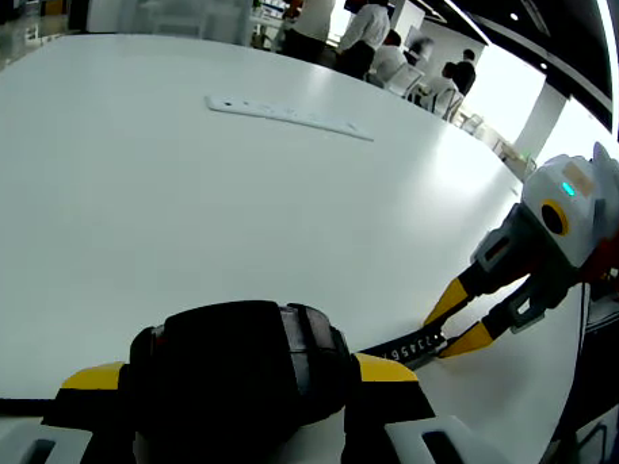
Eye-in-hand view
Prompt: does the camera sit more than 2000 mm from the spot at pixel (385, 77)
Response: yes

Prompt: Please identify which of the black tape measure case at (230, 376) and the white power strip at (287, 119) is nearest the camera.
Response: the black tape measure case

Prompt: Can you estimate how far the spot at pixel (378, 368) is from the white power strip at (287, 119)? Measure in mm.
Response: 387 mm

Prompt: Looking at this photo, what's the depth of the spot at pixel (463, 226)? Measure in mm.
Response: 415 mm

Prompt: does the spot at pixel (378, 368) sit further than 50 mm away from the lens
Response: yes

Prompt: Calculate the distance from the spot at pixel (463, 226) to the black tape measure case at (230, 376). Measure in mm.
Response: 442 mm

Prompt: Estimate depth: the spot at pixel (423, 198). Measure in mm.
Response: 411 mm

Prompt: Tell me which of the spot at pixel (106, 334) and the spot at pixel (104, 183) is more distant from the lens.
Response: the spot at pixel (104, 183)

